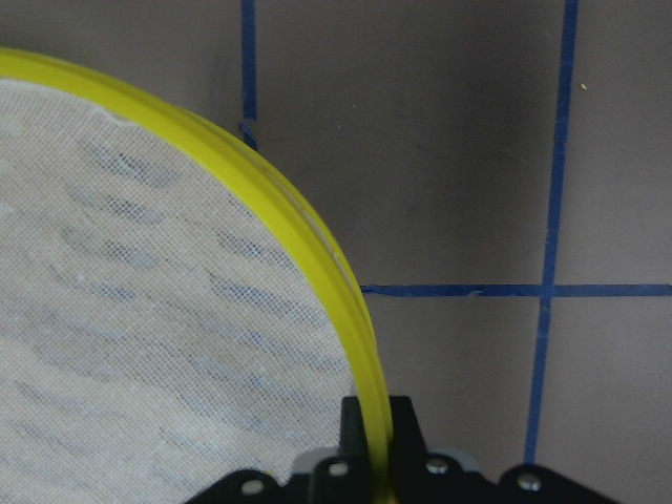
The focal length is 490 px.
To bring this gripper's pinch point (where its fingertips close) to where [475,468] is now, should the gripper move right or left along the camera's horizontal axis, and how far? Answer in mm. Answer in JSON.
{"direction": "right", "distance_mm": 20}

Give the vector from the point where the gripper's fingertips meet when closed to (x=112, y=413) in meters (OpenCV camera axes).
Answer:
(-0.088, -0.004, 0.004)

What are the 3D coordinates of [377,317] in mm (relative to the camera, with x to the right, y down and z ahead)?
(32, 51, 391)

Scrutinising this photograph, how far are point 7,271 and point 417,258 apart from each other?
0.928ft

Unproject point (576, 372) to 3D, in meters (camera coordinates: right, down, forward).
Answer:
(0.199, 0.098, 0.404)

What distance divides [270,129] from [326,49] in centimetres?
7.0

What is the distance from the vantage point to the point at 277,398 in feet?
0.51

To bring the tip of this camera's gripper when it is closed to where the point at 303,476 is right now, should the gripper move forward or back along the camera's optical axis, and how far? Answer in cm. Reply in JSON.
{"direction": "back", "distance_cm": 4.2}

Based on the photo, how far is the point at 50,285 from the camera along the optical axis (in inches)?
6.15

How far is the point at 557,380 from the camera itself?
40.5cm

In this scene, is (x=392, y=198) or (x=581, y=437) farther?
(x=581, y=437)

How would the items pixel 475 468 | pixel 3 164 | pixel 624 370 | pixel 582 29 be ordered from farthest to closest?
1. pixel 624 370
2. pixel 582 29
3. pixel 3 164
4. pixel 475 468

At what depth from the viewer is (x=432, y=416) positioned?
0.41m

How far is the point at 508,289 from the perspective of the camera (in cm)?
38.8

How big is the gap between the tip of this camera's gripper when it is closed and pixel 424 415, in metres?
0.27

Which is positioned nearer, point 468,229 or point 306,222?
point 306,222

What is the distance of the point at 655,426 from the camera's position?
415 millimetres

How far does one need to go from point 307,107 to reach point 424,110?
0.285 ft

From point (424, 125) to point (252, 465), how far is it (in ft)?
0.91

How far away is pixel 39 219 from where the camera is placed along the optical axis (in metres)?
0.15

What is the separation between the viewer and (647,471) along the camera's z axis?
16.65 inches

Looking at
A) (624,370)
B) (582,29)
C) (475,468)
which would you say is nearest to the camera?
(475,468)

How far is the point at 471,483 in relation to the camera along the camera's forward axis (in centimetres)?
10.8

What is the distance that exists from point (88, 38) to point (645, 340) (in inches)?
19.26

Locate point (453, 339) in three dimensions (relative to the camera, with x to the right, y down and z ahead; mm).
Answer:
(94, 70, 396)

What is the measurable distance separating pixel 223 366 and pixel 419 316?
257 millimetres

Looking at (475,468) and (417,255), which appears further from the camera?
(417,255)
